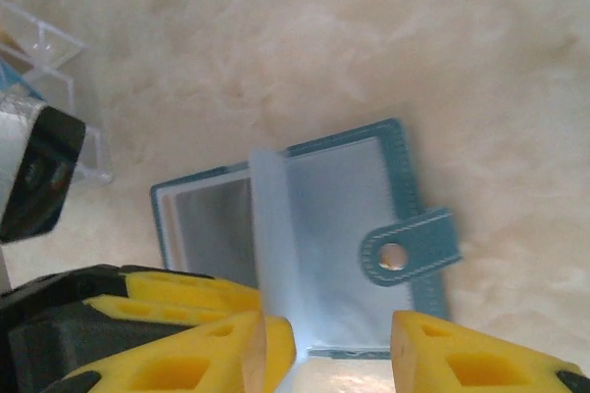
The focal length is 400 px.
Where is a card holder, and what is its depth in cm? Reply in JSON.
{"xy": [321, 225], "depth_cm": 19.4}
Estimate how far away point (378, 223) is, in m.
0.185
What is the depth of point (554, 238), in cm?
15.4
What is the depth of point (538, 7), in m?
0.153
